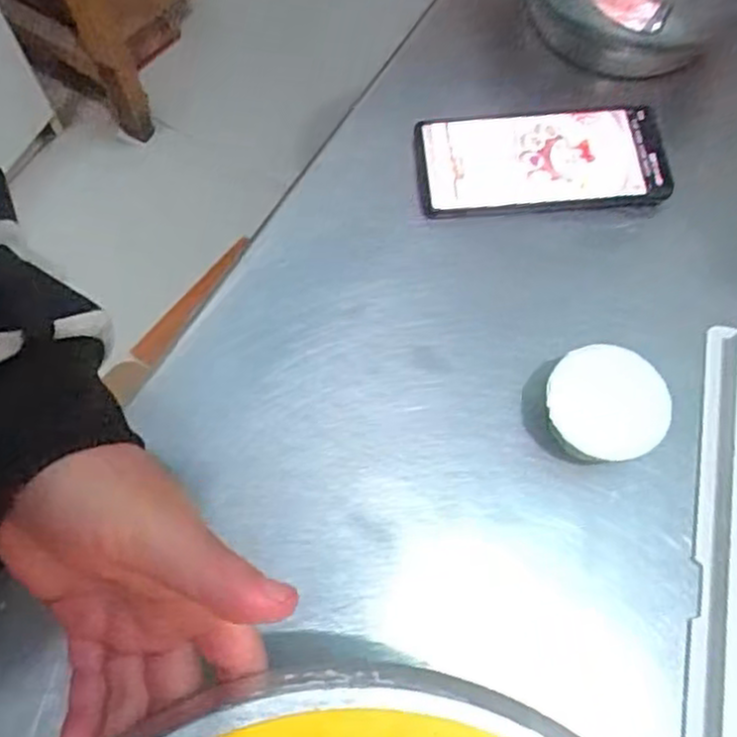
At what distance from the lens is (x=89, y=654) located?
0.308 meters

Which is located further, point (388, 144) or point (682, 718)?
point (388, 144)

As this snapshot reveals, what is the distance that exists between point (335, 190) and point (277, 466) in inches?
7.57

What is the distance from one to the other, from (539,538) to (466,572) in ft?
0.152

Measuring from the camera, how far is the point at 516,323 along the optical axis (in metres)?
0.487

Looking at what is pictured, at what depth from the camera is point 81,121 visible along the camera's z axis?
1.457 meters

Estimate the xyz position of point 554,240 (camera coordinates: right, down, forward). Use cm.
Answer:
(12.1, -8.3, 50.2)

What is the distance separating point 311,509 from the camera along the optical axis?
44.3 cm

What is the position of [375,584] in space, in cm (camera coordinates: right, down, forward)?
(0.4, 12.1, 43.1)

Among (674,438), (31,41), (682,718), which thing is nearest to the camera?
(682,718)

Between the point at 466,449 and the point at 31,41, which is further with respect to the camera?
the point at 31,41

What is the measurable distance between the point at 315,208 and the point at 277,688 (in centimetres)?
32.4

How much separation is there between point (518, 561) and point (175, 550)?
0.244m

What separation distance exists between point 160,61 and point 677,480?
152.6 centimetres

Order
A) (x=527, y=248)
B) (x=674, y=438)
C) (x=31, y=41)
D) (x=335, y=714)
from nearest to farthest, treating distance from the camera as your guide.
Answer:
(x=335, y=714) → (x=674, y=438) → (x=527, y=248) → (x=31, y=41)

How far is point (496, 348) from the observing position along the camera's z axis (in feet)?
1.571

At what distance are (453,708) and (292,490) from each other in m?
0.189

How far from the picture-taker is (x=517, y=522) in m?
0.443

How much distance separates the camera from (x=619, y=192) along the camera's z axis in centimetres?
51.0

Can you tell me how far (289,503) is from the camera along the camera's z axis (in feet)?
1.462

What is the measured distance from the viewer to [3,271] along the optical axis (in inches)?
10.56

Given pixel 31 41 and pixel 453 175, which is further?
pixel 31 41

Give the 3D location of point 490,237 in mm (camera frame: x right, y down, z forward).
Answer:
(80, -86, 505)
